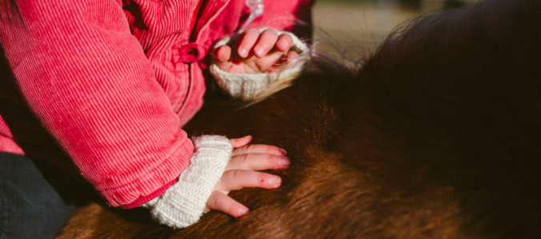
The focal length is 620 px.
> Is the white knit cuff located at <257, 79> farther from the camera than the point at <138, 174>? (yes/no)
yes
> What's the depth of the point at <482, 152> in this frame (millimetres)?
~350 mm
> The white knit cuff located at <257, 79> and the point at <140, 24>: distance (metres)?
~0.105 m
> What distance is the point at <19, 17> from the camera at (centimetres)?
~42.5 cm
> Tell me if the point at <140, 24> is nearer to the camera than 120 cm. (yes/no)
yes
